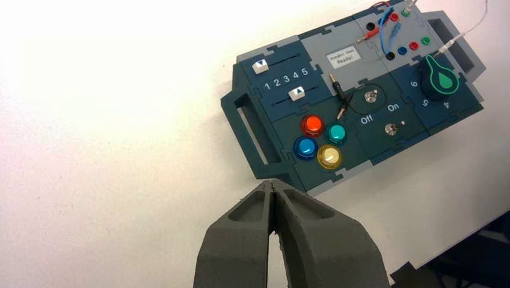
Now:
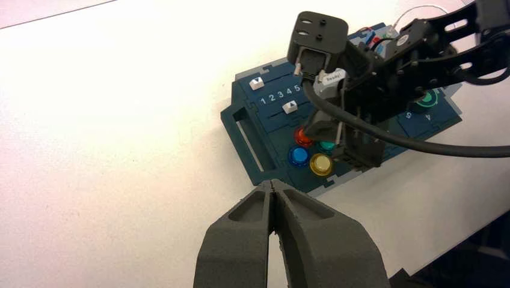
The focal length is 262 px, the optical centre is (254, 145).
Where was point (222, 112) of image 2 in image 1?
[222, 98]
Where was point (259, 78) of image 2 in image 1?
[263, 61]
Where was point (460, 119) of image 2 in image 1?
[481, 107]
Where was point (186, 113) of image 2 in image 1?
[184, 98]
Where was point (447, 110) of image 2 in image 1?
[467, 97]
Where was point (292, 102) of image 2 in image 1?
[299, 89]
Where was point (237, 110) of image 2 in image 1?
[239, 96]
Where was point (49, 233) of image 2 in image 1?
[42, 226]
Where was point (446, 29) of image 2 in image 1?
moved
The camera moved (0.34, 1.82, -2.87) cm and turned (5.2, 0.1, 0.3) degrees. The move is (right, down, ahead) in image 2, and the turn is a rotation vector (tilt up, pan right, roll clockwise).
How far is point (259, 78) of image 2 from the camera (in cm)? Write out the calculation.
Same point in image 1: (263, 61)
Lens distortion: small
With the camera's turn undone = (263, 61) rotated by (-5.2, -0.1, -0.3) degrees = (262, 87)
Disparity in y = 87 - 78 = 9 px, too small to triangulate
Estimated depth: about 38.7 cm
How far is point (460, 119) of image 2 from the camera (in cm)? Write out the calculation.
Same point in image 1: (481, 107)
Lens distortion: small
With the camera's turn undone = (481, 107) rotated by (-5.2, -0.1, -0.3) degrees = (478, 130)
Disparity in x = 478 - 460 = 18 px
Pixels from centre = 478 - 254 = 224 px
Depth = (focal length * move right - pixels from centre * move ahead) / disparity = (262 * 0.34 - 224 * (-2.87)) / 18 = (89.08 - (-642.88)) / 18 = 731.96 / 18 = 40.7 cm
